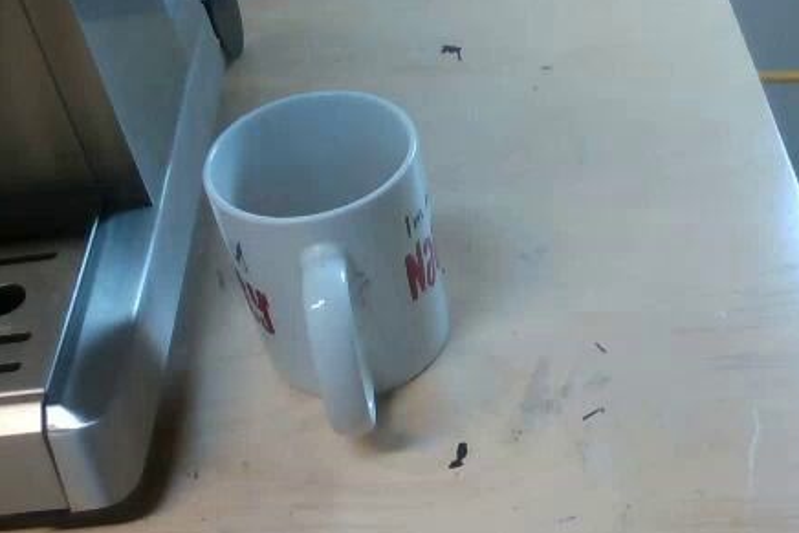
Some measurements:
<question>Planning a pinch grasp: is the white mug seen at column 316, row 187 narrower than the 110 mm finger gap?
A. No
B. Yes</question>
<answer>B</answer>
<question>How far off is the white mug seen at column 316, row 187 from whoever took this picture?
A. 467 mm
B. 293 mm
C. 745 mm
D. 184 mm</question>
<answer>A</answer>
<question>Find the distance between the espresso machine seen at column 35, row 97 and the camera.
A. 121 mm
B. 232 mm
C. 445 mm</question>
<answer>C</answer>
